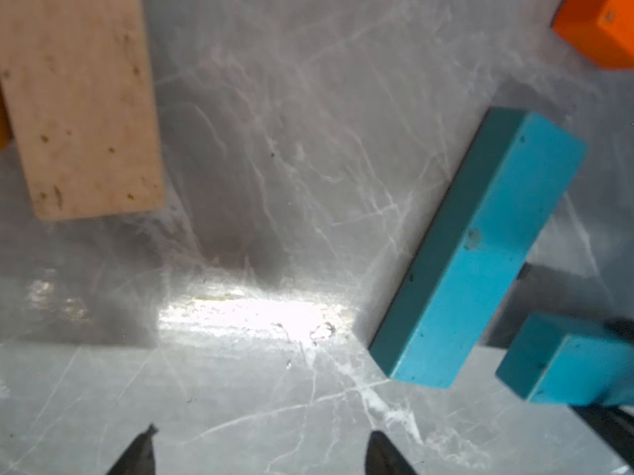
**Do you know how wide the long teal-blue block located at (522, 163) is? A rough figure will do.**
3cm

